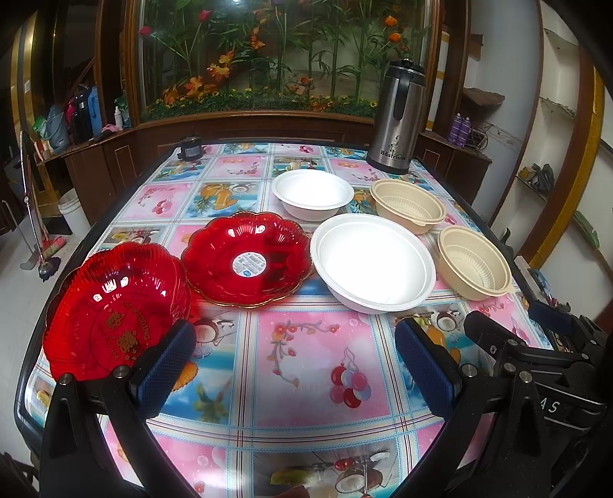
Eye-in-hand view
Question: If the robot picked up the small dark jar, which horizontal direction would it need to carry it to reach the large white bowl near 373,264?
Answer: right

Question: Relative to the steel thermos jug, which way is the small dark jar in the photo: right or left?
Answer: left

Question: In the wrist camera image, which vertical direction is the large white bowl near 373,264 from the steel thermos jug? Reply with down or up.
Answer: down

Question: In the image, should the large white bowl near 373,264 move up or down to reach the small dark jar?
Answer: up

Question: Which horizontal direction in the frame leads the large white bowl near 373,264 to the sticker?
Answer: left

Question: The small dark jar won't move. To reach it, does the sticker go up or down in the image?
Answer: up

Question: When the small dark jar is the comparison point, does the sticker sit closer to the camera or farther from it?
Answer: closer

